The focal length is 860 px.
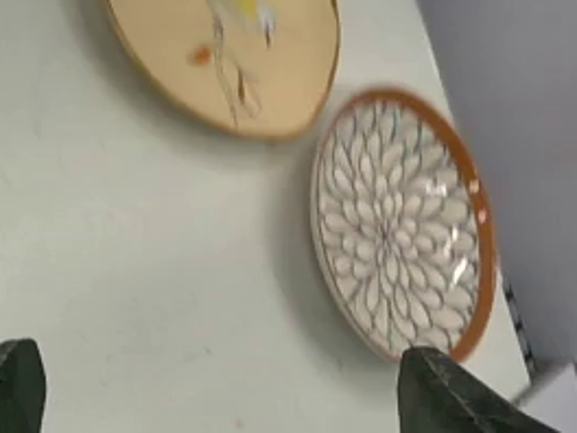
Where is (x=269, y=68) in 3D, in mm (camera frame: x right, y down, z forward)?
(-13, -95, 565)

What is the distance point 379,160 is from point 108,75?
228 mm

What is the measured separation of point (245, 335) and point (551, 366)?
38.8cm

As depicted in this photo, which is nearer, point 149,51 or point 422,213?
point 149,51

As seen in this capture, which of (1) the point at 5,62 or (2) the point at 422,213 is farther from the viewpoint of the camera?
(2) the point at 422,213

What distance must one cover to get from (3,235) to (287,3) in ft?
0.88

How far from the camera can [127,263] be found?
46.5 cm

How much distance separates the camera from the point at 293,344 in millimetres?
545

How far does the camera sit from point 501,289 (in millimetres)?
764

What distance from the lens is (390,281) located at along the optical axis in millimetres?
615

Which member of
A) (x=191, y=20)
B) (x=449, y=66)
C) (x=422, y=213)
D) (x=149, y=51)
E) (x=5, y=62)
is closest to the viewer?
(x=5, y=62)

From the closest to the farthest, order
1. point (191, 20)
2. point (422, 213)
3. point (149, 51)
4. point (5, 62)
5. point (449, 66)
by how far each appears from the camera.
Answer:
point (5, 62)
point (149, 51)
point (191, 20)
point (422, 213)
point (449, 66)

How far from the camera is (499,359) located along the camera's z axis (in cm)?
72.0

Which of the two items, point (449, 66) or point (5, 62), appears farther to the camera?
point (449, 66)

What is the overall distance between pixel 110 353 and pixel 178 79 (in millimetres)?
161

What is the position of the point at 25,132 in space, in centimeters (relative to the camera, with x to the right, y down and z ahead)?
(-13.4, -4.3, 43.5)

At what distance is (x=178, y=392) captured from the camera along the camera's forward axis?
0.47 meters

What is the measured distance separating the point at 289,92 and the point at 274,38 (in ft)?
0.13

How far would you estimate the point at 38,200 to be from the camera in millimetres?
432

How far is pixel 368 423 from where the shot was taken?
1.911 feet

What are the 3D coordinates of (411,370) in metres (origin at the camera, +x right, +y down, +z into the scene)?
(0.019, 0.024, 0.134)

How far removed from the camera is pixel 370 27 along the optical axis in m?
0.68

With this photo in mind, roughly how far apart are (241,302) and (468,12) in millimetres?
383
